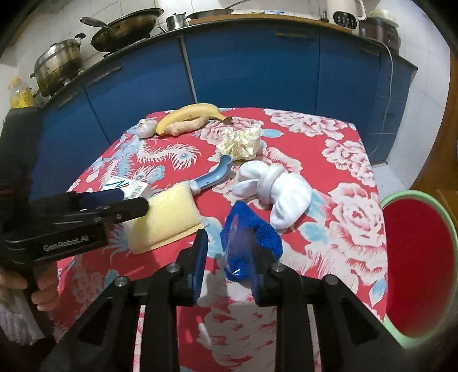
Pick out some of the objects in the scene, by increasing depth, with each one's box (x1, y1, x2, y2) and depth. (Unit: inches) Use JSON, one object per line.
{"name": "blue cloth", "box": [220, 201, 283, 282], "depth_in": 5.2}
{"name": "yellow sponge brush", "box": [124, 182, 203, 254], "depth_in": 6.8}
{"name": "crumpled paper", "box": [217, 126, 262, 161], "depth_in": 8.5}
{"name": "ginger root", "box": [164, 116, 209, 137], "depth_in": 12.7}
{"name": "garlic bulb", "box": [136, 118, 157, 138], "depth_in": 13.2}
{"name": "yellow banana", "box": [156, 103, 231, 136], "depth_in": 13.8}

